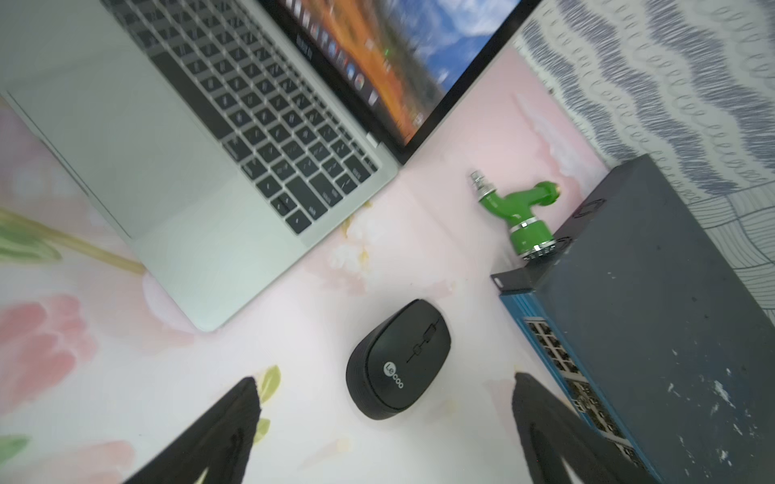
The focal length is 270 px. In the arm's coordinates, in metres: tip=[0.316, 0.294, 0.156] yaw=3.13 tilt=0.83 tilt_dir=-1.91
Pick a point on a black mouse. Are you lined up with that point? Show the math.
Black mouse: pixel (396, 358)
Where the gripper would land if lowered straight down: (327, 355)
Gap right in the image ≈ 0.051 m
Gap up in the image ≈ 0.000 m
Image right, in the arm's axes = (cos(yaw), sin(yaw)) = (cos(3.13), sin(3.13)) = (-1.000, 0.012)
Image up, in the arm's axes = (-sin(yaw), cos(yaw)) = (-0.012, -1.000)
Move = gap right × image right + gap up × image up = 0.051 × (-1.000, 0.012) + 0.000 × (-0.012, -1.000) = (-0.051, 0.001) m
New position = tip + move = (0.316, 0.294) + (-0.051, 0.001) = (0.265, 0.295) m
Length of the move = √((-0.051)² + 0.001²) = 0.051 m
Lined up (within 0.02 m)? 0.051 ≥ 0.02, so no
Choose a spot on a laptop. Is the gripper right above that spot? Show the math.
Laptop: pixel (230, 119)
Where the gripper would land if lowered straight down: (327, 355)
Gap right in the image ≈ -0.100 m
Gap up in the image ≈ 0.183 m
Image right, in the arm's axes = (cos(yaw), sin(yaw)) = (cos(3.13), sin(3.13)) = (-1.000, 0.012)
Image up, in the arm's axes = (-sin(yaw), cos(yaw)) = (-0.012, -1.000)
Move = gap right × image right + gap up × image up = -0.100 × (-1.000, 0.012) + 0.183 × (-0.012, -1.000) = (0.098, -0.184) m
New position = tip + move = (0.316, 0.294) + (0.098, -0.184) = (0.414, 0.110) m
Length of the move = √(0.098² + (-0.184)²) = 0.208 m
Lined up (within 0.02 m)? 0.208 ≥ 0.02, so no
